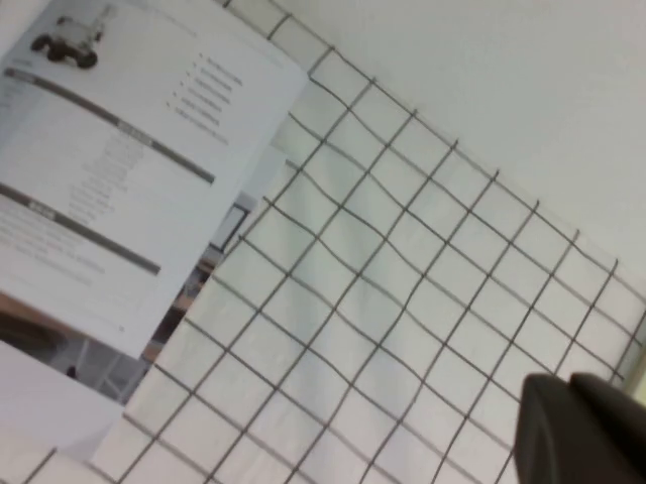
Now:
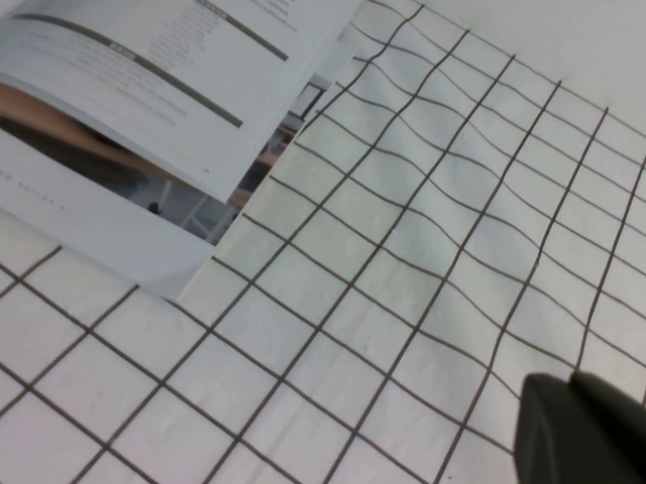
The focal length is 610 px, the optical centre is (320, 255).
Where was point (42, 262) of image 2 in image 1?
out of view
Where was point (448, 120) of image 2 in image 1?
[367, 240]
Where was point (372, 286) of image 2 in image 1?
[263, 431]
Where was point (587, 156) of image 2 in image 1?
[499, 266]
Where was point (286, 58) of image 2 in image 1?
[212, 180]
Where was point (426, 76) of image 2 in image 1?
[358, 181]
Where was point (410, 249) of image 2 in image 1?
[303, 391]
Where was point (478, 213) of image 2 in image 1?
[375, 345]
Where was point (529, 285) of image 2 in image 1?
[401, 424]
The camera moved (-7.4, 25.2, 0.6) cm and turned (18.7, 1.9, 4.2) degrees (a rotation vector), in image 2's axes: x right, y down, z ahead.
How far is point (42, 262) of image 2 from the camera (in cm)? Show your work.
In image 1: out of view, so can't triangulate
Depth ≈ 33.3 cm
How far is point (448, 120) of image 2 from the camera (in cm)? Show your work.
In image 1: (367, 240)
Lens distortion: small
Corrected for the turn = (367, 240) rotated by (-18.7, -1.9, -4.2) degrees = (355, 442)
Shift in y = 442 - 120 = 322 px
Pixels from centre = 442 - 255 = 187 px
Depth = (focal length * move down - pixels from centre * move ahead) / shift = (610 * 25.2 - 187 * 0.6) / 322 = (15372 - 112.2) / 322 = 15259.8 / 322 = 47.4 cm
